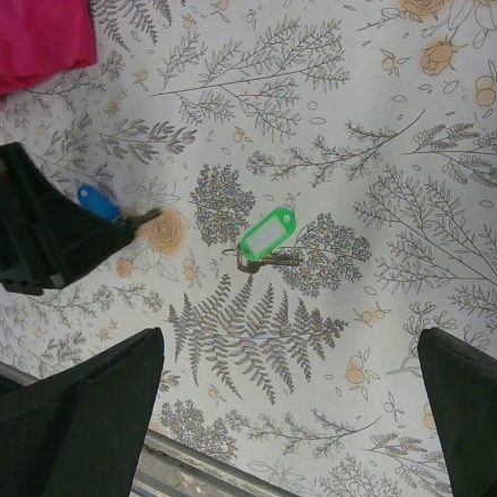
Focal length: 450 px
(1) Can you estimate how wide the green-tagged key seen at (263, 239) actually is? Round it. Tell me briefly.
Solution: Roughly 0.02 m.
(2) For my depth test, please say which of the magenta cloth seen at (30, 40) and the green-tagged key seen at (263, 239) is the farther object. Tell me briefly.
Solution: My answer is the magenta cloth.
